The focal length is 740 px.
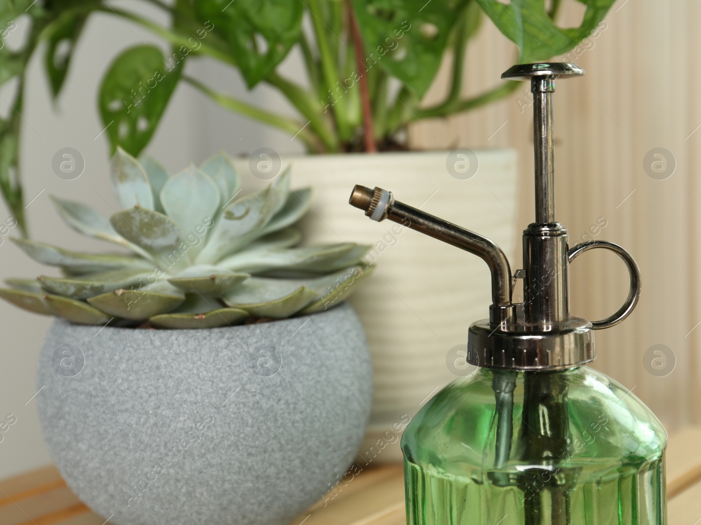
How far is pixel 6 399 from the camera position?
930mm

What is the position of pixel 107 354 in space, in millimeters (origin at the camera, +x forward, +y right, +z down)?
(409, -134, 50)

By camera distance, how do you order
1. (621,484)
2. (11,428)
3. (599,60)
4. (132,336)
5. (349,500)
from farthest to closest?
1. (11,428)
2. (599,60)
3. (349,500)
4. (132,336)
5. (621,484)

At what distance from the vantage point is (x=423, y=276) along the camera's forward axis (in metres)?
0.54

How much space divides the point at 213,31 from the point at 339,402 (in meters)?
0.35

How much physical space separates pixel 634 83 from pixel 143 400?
0.61 meters

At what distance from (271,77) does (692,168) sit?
0.43 meters

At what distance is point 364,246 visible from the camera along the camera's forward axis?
0.48m

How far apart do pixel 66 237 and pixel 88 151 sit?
0.12 metres

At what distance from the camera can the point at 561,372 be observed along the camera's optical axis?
13.6 inches

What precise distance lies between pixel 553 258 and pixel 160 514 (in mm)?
258

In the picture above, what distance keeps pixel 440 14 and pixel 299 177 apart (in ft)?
0.50

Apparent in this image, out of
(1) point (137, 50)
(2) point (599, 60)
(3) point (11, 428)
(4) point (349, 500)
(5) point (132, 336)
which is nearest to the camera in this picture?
(5) point (132, 336)

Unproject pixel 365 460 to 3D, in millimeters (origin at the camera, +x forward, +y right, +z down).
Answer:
(570, 11, 153)

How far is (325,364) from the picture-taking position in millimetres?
426

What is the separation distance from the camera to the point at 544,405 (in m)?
0.34

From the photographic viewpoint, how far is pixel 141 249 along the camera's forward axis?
0.45m

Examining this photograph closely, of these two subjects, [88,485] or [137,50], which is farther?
[137,50]

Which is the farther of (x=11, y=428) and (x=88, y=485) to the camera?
(x=11, y=428)

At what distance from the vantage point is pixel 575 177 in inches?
32.2

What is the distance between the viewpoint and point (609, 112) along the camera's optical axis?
0.78 metres

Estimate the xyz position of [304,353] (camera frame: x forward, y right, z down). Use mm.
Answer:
(420, -26, 52)

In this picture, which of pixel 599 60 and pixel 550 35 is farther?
pixel 599 60
